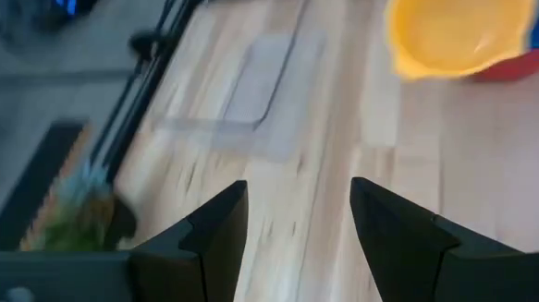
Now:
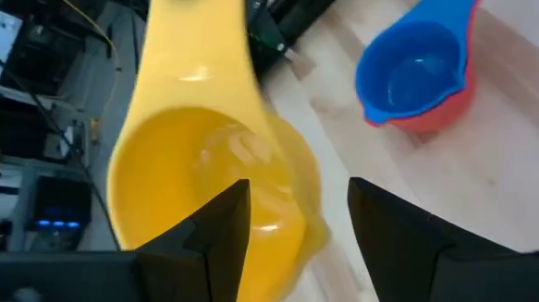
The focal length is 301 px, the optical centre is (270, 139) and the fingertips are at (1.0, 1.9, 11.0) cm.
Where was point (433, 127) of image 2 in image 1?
[494, 80]
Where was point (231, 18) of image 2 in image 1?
out of view
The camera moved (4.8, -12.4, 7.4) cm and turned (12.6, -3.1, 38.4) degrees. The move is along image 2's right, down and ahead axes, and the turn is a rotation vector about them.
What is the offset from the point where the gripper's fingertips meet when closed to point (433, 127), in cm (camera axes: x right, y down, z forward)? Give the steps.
In image 1: (494, 80)
Lens distortion: small
With the camera's turn undone = (494, 80) rotated by (-12.6, 3.1, -38.4) degrees = (440, 15)
Disparity in y = 15 − 127 = -112 px
Pixels from centre = 15 − 139 = -124 px
Depth = (focal length × move down − pixels from centre × move ahead) ÷ disparity = (301 × (-12.4) − (-124) × 7.4) ÷ (-112) = (-3732.4 − (-917.6)) ÷ (-112) = -2814.8 ÷ (-112) = 25.1 cm
Right of the camera = (x − centre x) × depth ÷ focal length = (433 − 270) × 25.1 ÷ 301 = 13.6 cm
Down from the camera = (y − centre y) × depth ÷ focal length = (127 − 139) × 25.1 ÷ 301 = -1.0 cm
From the fingertips = (right, down, depth) − fingertips = (13.6, -1.0, 25.1) − (1.0, 1.9, 11.0) = (12.6, -2.9, 14.1) cm
Between the fingers? no
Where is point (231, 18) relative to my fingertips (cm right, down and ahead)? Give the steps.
In image 1: out of view, so can't triangulate
Estimated depth ≈ 9.6 cm
Right of the camera = (x − centre x) × depth ÷ focal length = (231 − 270) × 9.6 ÷ 301 = -1.2 cm
Down from the camera = (y − centre y) × depth ÷ focal length = (18 − 139) × 9.6 ÷ 301 = -3.9 cm
From the fingertips = (right, down, depth) − fingertips = (-1.2, -3.9, 9.6) − (1.0, 1.9, 11.0) = (-2.2, -5.8, -1.4) cm
Between the fingers? no
